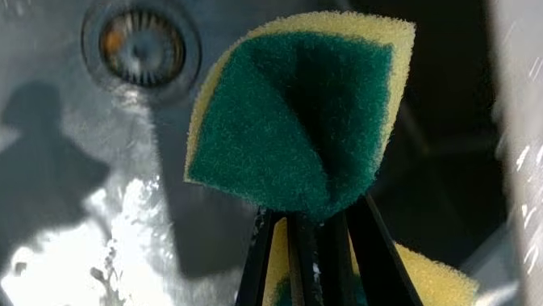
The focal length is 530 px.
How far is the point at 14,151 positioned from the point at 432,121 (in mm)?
439

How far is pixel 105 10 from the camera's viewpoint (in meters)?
0.529

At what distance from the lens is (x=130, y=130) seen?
1.694 feet

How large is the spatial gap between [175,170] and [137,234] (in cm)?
7.4

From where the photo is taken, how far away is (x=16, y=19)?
0.492m

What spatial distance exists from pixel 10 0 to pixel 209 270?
1.025ft

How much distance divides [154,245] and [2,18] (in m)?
0.249

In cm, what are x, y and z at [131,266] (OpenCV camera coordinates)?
(-13.3, 10.7, 48.7)

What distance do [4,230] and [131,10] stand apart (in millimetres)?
246

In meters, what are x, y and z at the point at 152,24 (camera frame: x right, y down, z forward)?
(-0.123, -0.130, 0.547)

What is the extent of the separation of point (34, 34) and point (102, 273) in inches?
9.09

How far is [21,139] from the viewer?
47.4 cm

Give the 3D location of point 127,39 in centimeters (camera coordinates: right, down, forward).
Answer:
(-14.4, -11.2, 53.4)

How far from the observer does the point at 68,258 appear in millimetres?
467

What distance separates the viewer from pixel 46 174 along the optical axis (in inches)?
18.74

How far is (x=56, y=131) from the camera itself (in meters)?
0.488

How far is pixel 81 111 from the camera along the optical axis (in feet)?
1.644

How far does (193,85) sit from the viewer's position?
55.2cm
